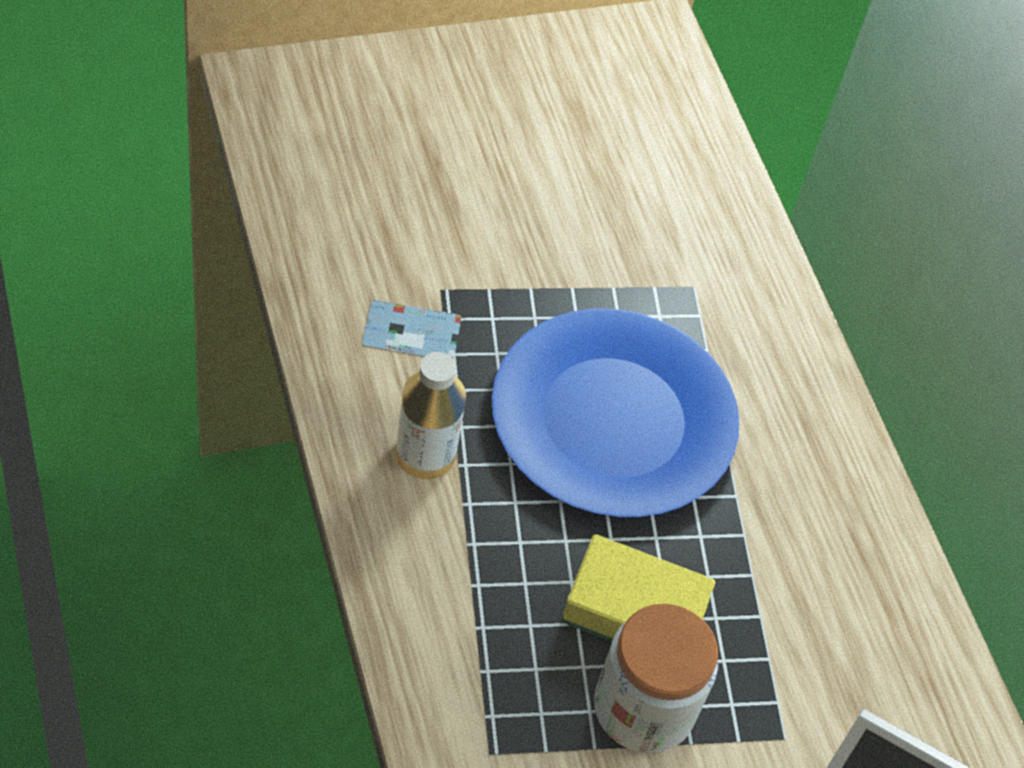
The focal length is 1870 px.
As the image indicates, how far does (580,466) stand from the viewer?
1680mm

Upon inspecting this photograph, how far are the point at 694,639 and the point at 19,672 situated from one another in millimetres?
1157

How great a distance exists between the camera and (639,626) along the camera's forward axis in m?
1.472

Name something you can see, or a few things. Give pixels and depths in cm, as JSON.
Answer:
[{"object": "jar", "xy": [656, 678], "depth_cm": 144.8}, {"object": "card", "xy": [411, 329], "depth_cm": 174.8}]

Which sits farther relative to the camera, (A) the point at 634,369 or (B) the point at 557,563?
(A) the point at 634,369

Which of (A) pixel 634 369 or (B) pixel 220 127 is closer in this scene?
(A) pixel 634 369

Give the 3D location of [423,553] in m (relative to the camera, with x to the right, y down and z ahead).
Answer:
(-0.077, 0.147, 1.615)

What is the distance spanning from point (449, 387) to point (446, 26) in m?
0.562

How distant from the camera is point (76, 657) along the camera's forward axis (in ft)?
7.714

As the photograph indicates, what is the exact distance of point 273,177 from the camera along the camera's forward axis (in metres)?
1.836

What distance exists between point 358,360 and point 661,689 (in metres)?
0.459

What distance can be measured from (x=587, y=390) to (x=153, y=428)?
1.002m

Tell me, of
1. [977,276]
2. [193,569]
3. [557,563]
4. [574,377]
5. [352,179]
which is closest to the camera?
[557,563]

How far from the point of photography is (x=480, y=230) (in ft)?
5.999

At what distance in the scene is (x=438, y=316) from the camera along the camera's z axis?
176.1cm

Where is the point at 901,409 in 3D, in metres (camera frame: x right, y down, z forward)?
(0.475, 0.031, 2.277)

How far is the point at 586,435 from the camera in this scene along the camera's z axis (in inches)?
66.91

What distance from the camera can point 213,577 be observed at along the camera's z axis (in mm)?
2438
